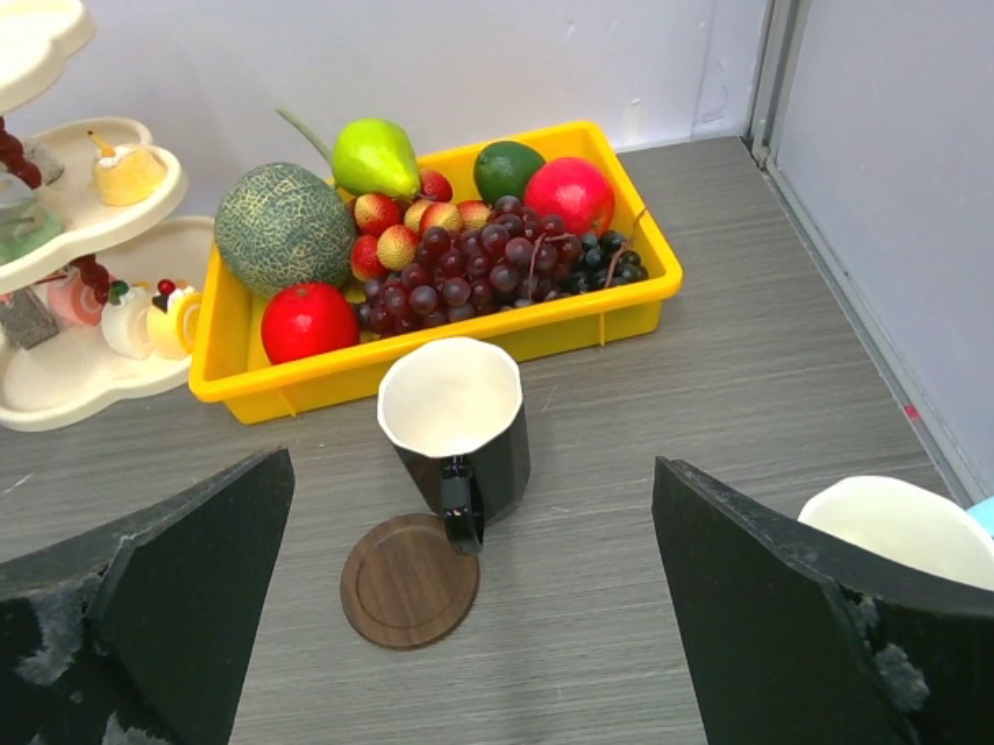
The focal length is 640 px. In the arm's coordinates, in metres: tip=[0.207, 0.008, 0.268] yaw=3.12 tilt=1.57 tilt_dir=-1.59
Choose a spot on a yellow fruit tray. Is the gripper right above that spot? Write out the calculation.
Yellow fruit tray: at (220, 381)
Spot straight below the gripper: (558, 730)
Gap right in the picture ≈ -0.224 m
Gap up in the picture ≈ 0.222 m
Picture right, in the arm's axes = (cos(yaw), sin(yaw)) = (cos(3.12), sin(3.12)) = (-1.000, 0.022)
Picture up, in the arm's axes = (-sin(yaw), cos(yaw)) = (-0.022, -1.000)
Move = gap right · picture right + gap up · picture up = -0.224 · (-1.000, 0.022) + 0.222 · (-0.022, -1.000) = (0.219, -0.227) m
Goal = tip + move = (0.207, 0.008) + (0.219, -0.227) = (0.426, -0.219) m
Distance to move = √(0.219² + (-0.227)²) = 0.315 m
Lined up (within 0.02 m)? 0.315 ≥ 0.02, so no
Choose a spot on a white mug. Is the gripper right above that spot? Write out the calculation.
White mug: at (883, 516)
Spot straight below the gripper: (558, 730)
Gap right in the picture ≈ 0.161 m
Gap up in the picture ≈ 0.062 m
Picture right, in the arm's axes = (cos(yaw), sin(yaw)) = (cos(3.12), sin(3.12)) = (-1.000, 0.022)
Picture up, in the arm's axes = (-sin(yaw), cos(yaw)) = (-0.022, -1.000)
Move = gap right · picture right + gap up · picture up = 0.161 · (-1.000, 0.022) + 0.062 · (-0.022, -1.000) = (-0.162, -0.058) m
Goal = tip + move = (0.207, 0.008) + (-0.162, -0.058) = (0.045, -0.050) m
Distance to move = √((-0.162)² + (-0.058)²) = 0.172 m
Lined up (within 0.02 m)? 0.172 ≥ 0.02, so no
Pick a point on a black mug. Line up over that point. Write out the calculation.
Black mug: at (450, 409)
Spot straight below the gripper: (558, 730)
Gap right in the picture ≈ -0.046 m
Gap up in the picture ≈ 0.157 m
Picture right, in the arm's axes = (cos(yaw), sin(yaw)) = (cos(3.12), sin(3.12)) = (-1.000, 0.022)
Picture up, in the arm's axes = (-sin(yaw), cos(yaw)) = (-0.022, -1.000)
Move = gap right · picture right + gap up · picture up = -0.046 · (-1.000, 0.022) + 0.157 · (-0.022, -1.000) = (0.043, -0.158) m
Goal = tip + move = (0.207, 0.008) + (0.043, -0.158) = (0.250, -0.150) m
Distance to move = √(0.043² + (-0.158)²) = 0.164 m
Lined up before the move (within 0.02 m)? 0.164 ≥ 0.02, so no
